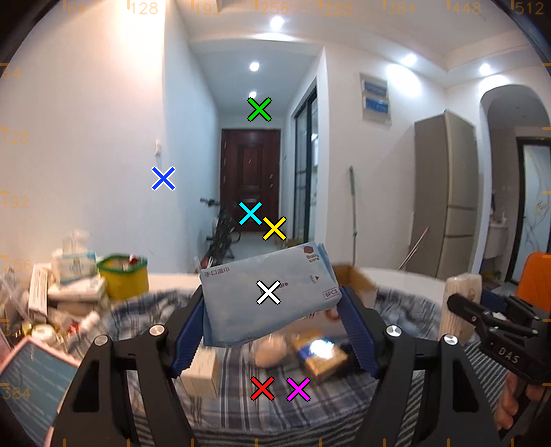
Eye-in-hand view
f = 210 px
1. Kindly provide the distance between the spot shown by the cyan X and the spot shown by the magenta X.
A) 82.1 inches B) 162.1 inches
B
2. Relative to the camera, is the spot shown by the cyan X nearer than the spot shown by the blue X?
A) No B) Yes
A
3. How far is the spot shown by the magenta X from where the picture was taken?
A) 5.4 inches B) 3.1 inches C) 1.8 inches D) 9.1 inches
D
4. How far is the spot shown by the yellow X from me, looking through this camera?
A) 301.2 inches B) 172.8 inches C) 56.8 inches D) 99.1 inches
B
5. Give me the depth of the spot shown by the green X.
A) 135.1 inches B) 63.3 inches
A
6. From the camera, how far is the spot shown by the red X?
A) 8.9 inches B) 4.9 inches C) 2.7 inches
A
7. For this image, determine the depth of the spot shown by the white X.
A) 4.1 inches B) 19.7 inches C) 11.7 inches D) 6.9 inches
A
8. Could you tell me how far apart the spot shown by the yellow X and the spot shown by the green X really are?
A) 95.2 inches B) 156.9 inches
A
